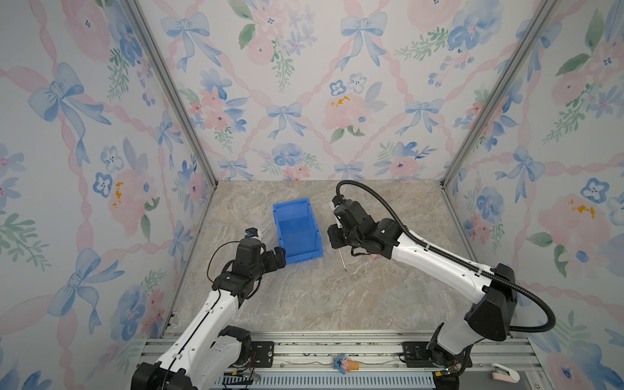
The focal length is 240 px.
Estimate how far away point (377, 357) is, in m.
0.763
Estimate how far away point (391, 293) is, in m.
0.882
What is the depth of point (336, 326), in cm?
81.2
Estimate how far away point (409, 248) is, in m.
0.506
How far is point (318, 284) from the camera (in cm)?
90.7
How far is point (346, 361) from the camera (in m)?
0.716
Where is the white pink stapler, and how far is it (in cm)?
(500, 372), 71.1 cm
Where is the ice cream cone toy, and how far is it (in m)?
(344, 365), 0.710 m
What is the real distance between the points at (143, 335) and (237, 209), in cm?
56.3
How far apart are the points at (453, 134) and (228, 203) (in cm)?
105.3
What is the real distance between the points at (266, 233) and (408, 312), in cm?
62.3
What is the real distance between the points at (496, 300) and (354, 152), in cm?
83.6
